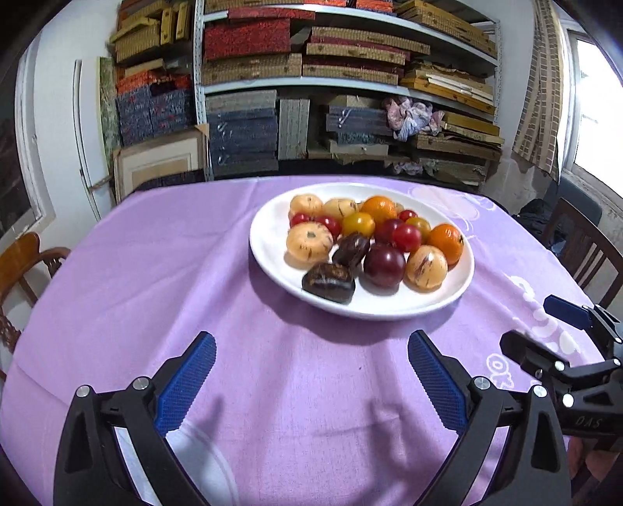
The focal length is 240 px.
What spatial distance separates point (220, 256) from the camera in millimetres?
227

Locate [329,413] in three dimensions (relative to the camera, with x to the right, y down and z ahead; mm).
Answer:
(12, 102, 142)

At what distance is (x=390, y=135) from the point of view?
3.907 ft

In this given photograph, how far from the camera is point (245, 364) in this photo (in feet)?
0.558

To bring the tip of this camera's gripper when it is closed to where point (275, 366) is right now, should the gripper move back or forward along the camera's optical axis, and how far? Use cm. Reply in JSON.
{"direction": "forward", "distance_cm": 4.0}

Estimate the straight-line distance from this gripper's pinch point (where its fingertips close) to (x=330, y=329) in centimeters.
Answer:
7.3

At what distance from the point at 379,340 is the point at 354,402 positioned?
59 millimetres

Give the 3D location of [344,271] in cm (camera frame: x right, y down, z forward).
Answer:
(2.9, 0.6, 21.2)

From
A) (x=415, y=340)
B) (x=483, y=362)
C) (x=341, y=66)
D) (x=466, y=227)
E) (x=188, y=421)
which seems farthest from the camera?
(x=341, y=66)

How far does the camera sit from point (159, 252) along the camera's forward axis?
0.920 feet

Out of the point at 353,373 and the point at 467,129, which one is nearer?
the point at 353,373

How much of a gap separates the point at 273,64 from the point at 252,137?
1.451 feet

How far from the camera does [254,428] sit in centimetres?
13.1

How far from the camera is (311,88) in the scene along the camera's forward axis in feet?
3.593

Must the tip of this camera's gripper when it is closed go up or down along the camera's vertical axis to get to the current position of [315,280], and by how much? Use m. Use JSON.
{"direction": "up", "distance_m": 0.022}

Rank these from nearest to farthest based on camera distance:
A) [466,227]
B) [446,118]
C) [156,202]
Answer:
1. [466,227]
2. [156,202]
3. [446,118]

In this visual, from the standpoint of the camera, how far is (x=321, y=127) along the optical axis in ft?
4.054

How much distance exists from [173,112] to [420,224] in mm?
1467

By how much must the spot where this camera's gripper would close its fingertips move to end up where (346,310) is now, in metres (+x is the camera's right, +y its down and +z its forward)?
(0.025, -0.002, 0.039)

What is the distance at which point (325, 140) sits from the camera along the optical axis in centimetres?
127.5

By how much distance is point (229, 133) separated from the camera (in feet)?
3.706

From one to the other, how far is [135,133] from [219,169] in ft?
2.169

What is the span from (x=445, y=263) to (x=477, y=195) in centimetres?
45.7

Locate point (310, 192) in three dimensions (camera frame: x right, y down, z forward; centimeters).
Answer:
(-0.4, -10.5, 34.0)

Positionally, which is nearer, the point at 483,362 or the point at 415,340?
the point at 415,340

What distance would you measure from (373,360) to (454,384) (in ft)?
0.368

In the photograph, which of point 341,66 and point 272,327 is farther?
point 341,66
